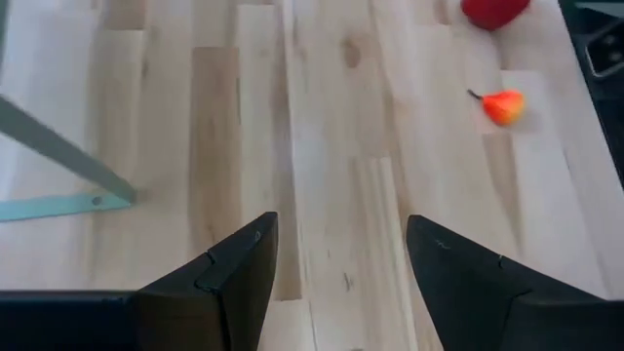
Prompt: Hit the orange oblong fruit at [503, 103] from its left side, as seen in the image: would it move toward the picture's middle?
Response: No.

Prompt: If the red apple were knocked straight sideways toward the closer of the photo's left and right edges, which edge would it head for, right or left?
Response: Right.

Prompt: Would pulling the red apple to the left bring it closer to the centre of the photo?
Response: Yes.

